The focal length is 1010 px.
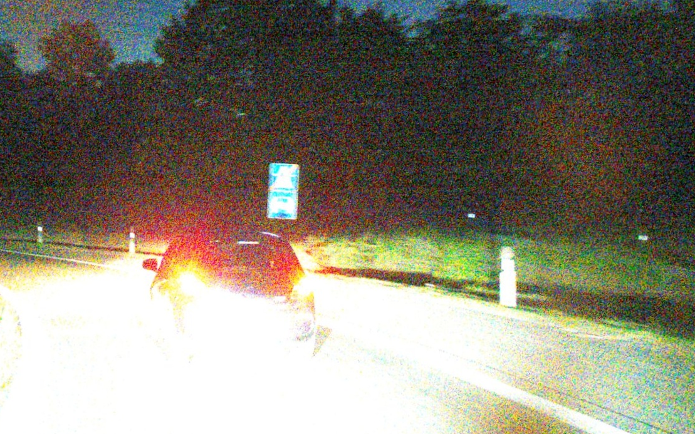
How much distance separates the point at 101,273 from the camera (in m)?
28.9

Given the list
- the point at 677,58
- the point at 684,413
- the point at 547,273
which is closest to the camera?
the point at 684,413

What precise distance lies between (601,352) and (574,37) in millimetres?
64061

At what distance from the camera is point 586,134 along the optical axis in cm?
5549

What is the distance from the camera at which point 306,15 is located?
146 feet

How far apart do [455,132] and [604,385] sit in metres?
24.2

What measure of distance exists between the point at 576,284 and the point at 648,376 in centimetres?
2611

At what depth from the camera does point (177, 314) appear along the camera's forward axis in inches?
392

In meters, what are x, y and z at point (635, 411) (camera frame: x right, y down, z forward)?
(2.36, 1.53, 8.54)

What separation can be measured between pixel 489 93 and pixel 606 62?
31.0 m

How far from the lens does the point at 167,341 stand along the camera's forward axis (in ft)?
40.8

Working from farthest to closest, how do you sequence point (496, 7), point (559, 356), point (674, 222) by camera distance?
1. point (674, 222)
2. point (496, 7)
3. point (559, 356)

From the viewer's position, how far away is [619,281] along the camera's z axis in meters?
36.4

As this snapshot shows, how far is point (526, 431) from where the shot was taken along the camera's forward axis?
7.71m

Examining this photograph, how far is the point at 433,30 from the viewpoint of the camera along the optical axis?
112 feet

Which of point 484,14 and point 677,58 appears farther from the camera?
point 484,14

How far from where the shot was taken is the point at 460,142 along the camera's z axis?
32212 millimetres

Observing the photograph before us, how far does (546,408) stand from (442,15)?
26.6 m

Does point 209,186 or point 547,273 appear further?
point 209,186

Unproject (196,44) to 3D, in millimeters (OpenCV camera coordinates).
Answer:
(-6411, -6989, 42634)

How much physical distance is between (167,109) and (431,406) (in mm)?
34332

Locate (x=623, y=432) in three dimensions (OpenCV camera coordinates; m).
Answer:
(2.05, 1.53, 7.72)

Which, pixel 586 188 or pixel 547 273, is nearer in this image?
pixel 547 273
